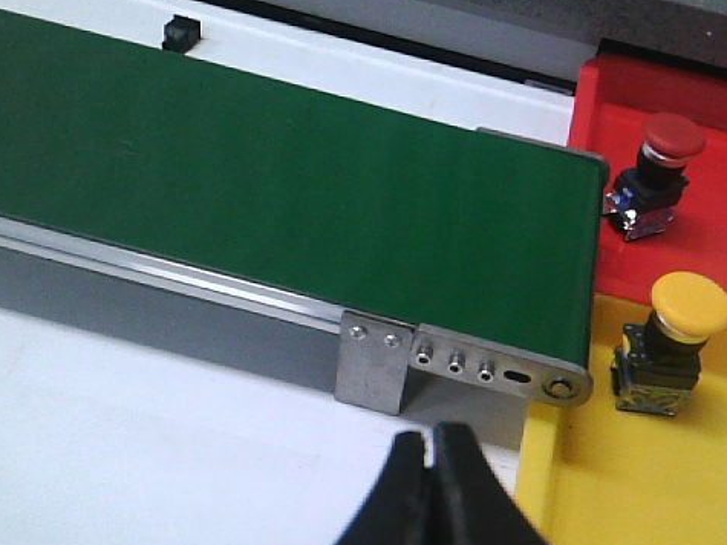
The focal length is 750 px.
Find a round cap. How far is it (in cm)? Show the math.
Pixel: (689, 302)
Edges: (674, 273), (709, 334)
Size in pixels = sqrt((709 - 674)**2 + (334 - 273)**2) = 70 px
Physical size ~ 3.5 cm
Depth = focal length * physical size / size in pixels = 750 * 3.5 / 70 = 37.5 cm
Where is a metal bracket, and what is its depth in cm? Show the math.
Pixel: (377, 343)
Edges: (339, 356), (408, 369)
Size in pixels = sqrt((408 - 339)**2 + (369 - 356)**2) = 70 px
Physical size ~ 3.3 cm
Depth = focal length * physical size / size in pixels = 750 * 3.3 / 70 = 35.4 cm
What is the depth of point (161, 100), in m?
0.41
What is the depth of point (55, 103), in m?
0.40
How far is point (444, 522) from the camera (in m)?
0.09
